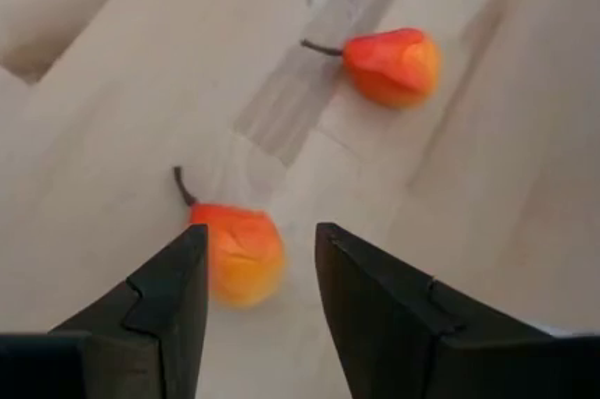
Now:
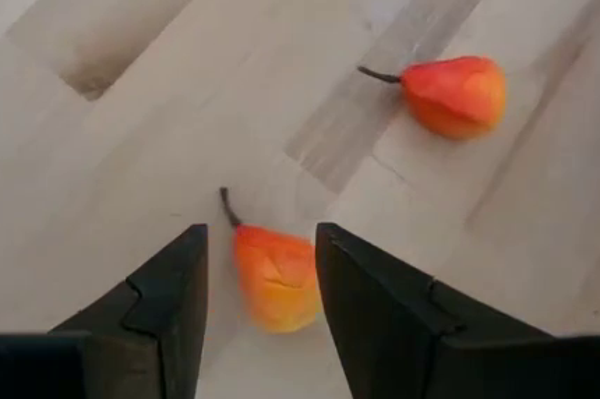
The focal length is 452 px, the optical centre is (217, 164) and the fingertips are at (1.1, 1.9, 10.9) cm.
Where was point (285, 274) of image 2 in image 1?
[246, 248]
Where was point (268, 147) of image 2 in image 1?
[218, 124]
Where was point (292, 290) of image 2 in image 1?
[253, 264]
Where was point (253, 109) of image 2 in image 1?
[200, 86]
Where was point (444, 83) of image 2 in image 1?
[383, 54]
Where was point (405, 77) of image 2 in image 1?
[346, 49]
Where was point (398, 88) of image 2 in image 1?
[340, 60]
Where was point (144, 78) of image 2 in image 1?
[85, 58]
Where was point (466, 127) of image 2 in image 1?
[405, 96]
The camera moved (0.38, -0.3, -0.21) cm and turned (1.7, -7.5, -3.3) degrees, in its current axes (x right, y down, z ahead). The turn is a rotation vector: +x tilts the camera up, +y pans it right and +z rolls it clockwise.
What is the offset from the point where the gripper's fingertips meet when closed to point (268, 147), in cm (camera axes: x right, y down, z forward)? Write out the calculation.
Same point in image 1: (218, 124)
Lens distortion: small
With the camera's turn undone = (218, 124) rotated by (-1.7, 7.5, 3.3) degrees = (279, 139)
Parallax in x = 279 - 268 = 11 px
Pixels from centre = 279 - 217 = 62 px
Depth = (focal length × move right - pixels from centre × move ahead) / parallax = (452 × 0.38 - 62 × (-0.21)) / 11 = (171.76 - (-13.02)) / 11 = 184.78 / 11 = 16.8 cm
Right of the camera = (x - centre x) × depth / focal length = (268 - 217) × 16.8 / 452 = 1.9 cm
Down from the camera = (y - centre y) × depth / focal length = (147 - 164) × 16.8 / 452 = -0.6 cm
Offset = (right, down, depth) - fingertips = (1.9, -0.6, 16.8) - (1.1, 1.9, 10.9) = (0.8, -2.5, 5.9) cm
Between the fingers? no
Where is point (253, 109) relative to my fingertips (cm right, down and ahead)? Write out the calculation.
Same point in image 1: (200, 86)
Lens distortion: small
With the camera's turn undone = (200, 86) rotated by (-1.7, 7.5, 3.3) degrees = (263, 100)
Parallax in x = 263 - 253 = 10 px
Pixels from centre = 263 - 217 = 46 px
Depth = (focal length × move right - pixels from centre × move ahead) / parallax = (452 × 0.38 - 46 × (-0.21)) / 10 = (171.76 - (-9.66)) / 10 = 181.42 / 10 = 18.1 cm
Right of the camera = (x - centre x) × depth / focal length = (253 - 217) × 18.1 / 452 = 1.4 cm
Down from the camera = (y - centre y) × depth / focal length = (109 - 164) × 18.1 / 452 = -2.2 cm
Offset = (right, down, depth) - fingertips = (1.4, -2.2, 18.1) - (1.1, 1.9, 10.9) = (0.3, -4.1, 7.2) cm
Between the fingers? no
